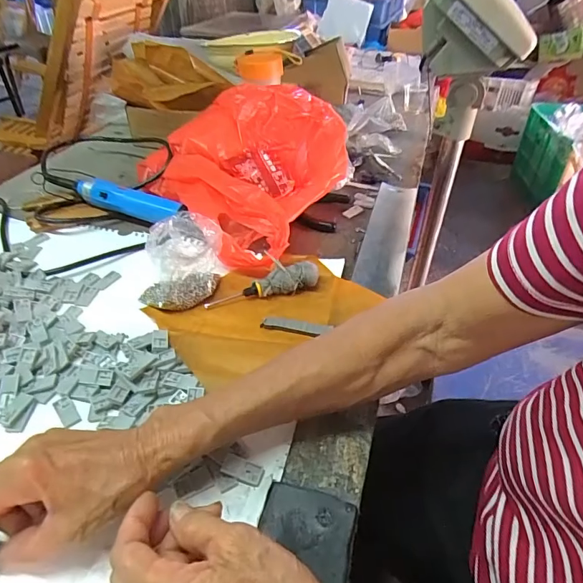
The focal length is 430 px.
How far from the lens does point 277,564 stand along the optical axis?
0.207 meters

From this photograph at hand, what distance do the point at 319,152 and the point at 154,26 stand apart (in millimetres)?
1674

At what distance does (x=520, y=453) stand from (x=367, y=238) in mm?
309

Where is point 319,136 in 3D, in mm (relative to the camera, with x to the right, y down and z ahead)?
(38, -211, 588)

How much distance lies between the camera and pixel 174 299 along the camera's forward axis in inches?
17.19

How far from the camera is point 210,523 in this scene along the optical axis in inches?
9.01

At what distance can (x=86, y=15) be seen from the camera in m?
1.287

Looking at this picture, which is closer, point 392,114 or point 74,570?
point 74,570

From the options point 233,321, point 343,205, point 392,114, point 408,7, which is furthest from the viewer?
point 408,7

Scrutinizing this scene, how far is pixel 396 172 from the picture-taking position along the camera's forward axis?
0.691 m

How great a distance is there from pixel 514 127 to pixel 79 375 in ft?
8.367

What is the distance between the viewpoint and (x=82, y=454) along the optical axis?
0.839ft

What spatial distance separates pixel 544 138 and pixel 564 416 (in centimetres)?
196.7

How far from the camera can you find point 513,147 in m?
2.387

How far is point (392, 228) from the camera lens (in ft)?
1.825

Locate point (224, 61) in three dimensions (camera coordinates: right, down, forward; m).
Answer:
(-0.134, -0.461, 0.868)

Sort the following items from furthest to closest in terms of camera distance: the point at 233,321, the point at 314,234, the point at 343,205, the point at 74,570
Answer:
1. the point at 343,205
2. the point at 314,234
3. the point at 233,321
4. the point at 74,570

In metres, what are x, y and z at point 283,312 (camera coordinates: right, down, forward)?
(-0.008, 0.021, 0.439)

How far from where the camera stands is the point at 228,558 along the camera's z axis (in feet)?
0.676

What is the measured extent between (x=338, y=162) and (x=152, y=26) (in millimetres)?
1701

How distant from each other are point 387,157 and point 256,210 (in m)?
0.321

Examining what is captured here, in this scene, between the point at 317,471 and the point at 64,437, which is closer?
the point at 64,437

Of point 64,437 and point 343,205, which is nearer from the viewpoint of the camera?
point 64,437
